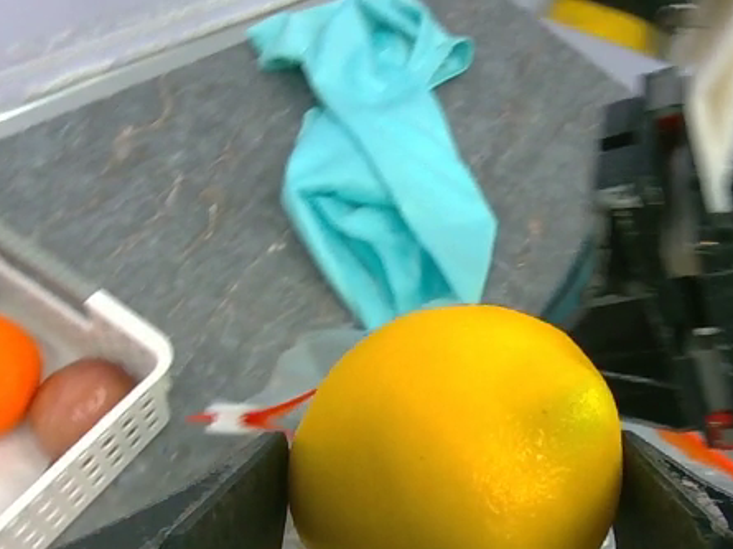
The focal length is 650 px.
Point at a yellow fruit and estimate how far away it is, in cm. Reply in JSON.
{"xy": [457, 454], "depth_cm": 11.6}
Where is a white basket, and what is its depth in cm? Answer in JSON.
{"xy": [83, 317], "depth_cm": 38.6}
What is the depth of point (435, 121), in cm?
59.2
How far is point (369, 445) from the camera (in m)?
0.121
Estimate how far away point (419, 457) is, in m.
0.117
